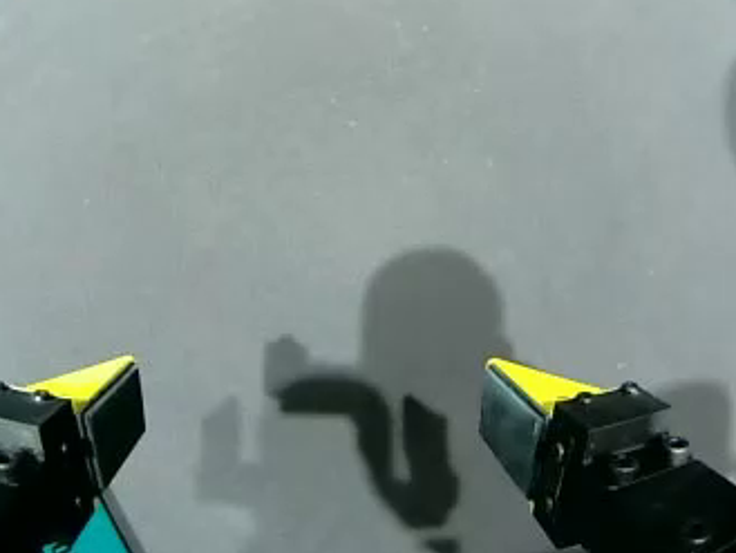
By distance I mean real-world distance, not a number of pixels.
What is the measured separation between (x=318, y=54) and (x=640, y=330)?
25.7 centimetres

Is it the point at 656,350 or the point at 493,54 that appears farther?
the point at 493,54

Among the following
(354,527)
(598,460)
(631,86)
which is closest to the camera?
(598,460)

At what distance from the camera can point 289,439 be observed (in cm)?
24.3

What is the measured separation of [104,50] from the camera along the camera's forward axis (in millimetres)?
275

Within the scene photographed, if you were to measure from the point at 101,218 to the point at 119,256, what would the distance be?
0.03 metres

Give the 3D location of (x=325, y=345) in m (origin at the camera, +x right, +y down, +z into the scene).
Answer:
(-0.022, 0.037, 0.249)

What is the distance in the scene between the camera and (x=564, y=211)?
25.3cm

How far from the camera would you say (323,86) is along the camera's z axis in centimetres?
26.6

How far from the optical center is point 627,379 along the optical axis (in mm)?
241

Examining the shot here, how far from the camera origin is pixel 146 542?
0.24m

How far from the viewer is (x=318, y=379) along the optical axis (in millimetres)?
247

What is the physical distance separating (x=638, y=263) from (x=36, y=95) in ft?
1.41

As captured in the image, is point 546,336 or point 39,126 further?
point 39,126

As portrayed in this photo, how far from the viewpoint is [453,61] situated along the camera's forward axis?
10.43 inches

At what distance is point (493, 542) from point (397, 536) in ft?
0.18

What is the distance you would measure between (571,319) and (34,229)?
0.34 m

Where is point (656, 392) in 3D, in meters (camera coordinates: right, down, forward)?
(0.171, 0.076, 0.239)

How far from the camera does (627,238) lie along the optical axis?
25.0 centimetres

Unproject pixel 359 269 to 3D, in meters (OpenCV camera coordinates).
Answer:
(-0.005, -0.004, 0.253)

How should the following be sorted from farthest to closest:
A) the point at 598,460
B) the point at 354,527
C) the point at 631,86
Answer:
1. the point at 631,86
2. the point at 354,527
3. the point at 598,460

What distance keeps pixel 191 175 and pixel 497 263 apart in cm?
18.2

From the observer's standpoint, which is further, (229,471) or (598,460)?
(229,471)
